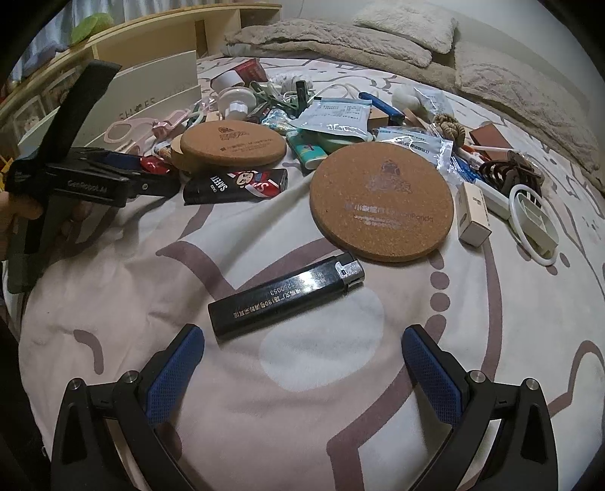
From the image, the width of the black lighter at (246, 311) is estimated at 18 mm.
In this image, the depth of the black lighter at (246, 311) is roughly 101 mm.
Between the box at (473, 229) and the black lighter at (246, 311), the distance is 146 mm.
